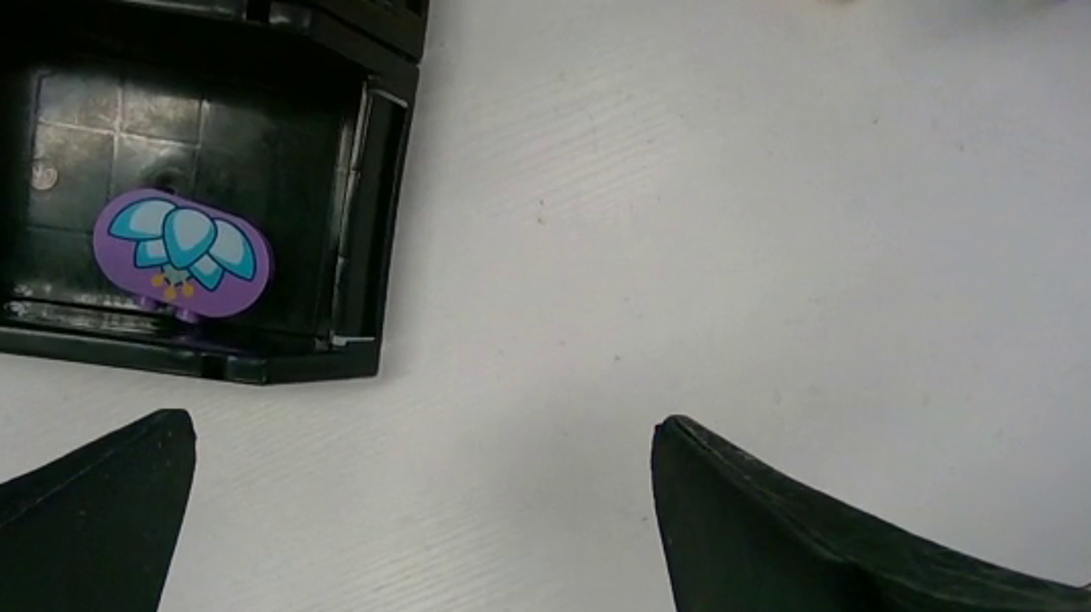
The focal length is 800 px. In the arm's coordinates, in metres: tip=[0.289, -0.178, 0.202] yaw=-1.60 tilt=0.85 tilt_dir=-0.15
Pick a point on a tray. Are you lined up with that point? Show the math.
Tray: pixel (383, 186)
Where the gripper would land if lowered straight down: (378, 369)
Error right in the picture ≈ 0.002 m
Error up in the picture ≈ 0.068 m
Picture right, in the arm's axes = (cos(yaw), sin(yaw)) = (cos(-1.60), sin(-1.60)) = (-0.029, -1.000)
Picture up, in the arm's axes = (-sin(yaw), cos(yaw)) = (1.000, -0.029)
Move = error right × picture right + error up × picture up = 0.002 × (-0.029, -1.000) + 0.068 × (1.000, -0.029) = (0.068, -0.004) m
Target = tip + move = (0.289, -0.178) + (0.068, -0.004) = (0.357, -0.182) m
Length of the move = √(0.068² + (-0.004)²) = 0.068 m
Lined up (within 0.02 m)? 0.068 ≥ 0.02, so no
